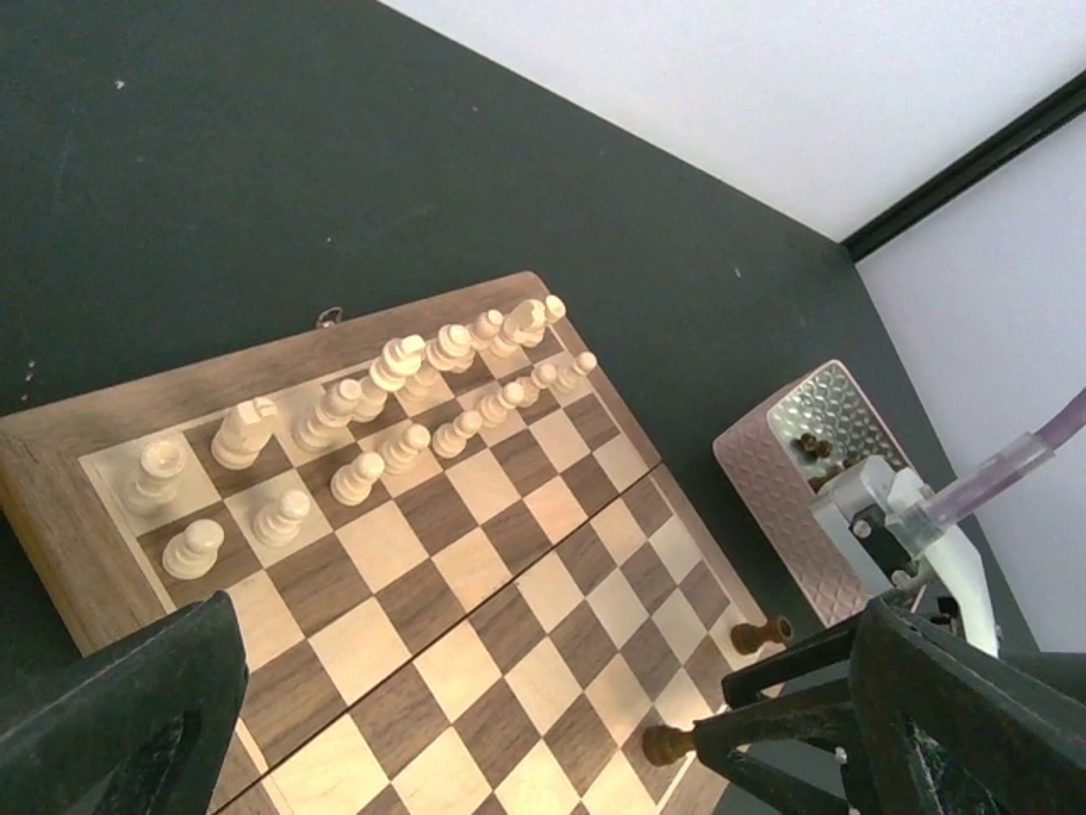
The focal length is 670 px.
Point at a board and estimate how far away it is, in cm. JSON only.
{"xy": [386, 573], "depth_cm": 26.7}
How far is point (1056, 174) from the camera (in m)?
0.764
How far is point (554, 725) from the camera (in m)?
0.280
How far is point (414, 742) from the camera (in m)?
0.243
